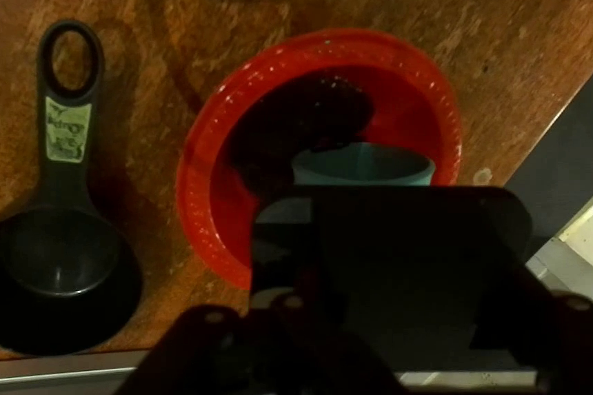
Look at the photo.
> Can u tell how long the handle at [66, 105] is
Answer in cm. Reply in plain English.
It comes to about 7.8 centimetres.
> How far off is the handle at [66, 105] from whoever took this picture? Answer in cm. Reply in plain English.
Roughly 20.2 centimetres from the viewpoint.
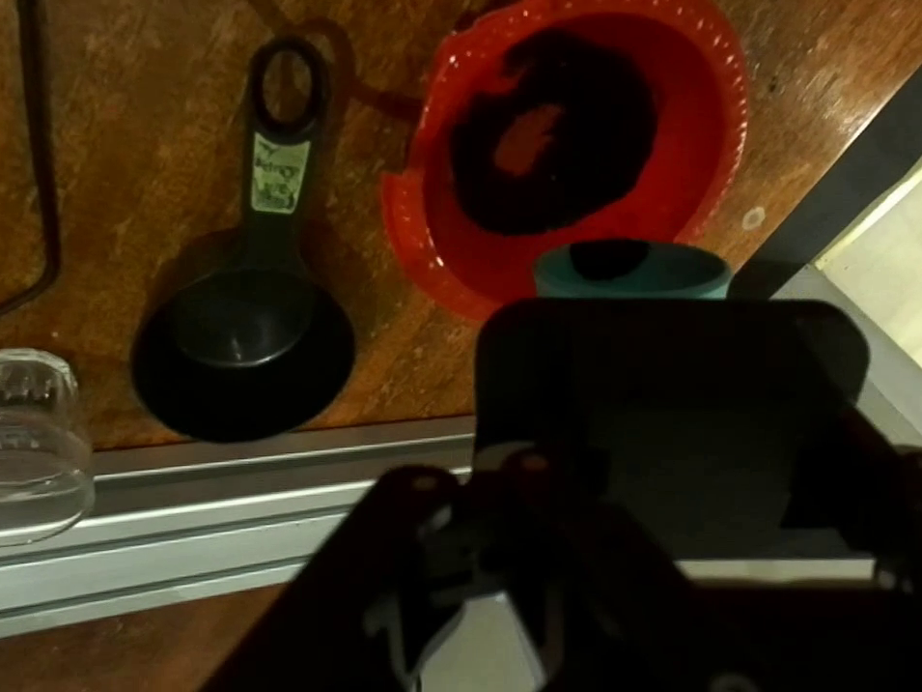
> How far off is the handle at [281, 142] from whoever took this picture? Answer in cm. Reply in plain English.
Roughly 22.4 centimetres from the viewpoint.
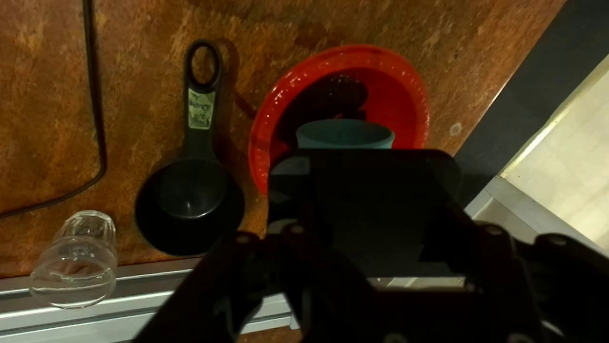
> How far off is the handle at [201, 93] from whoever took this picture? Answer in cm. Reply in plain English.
Roughly 22.5 centimetres from the viewpoint.
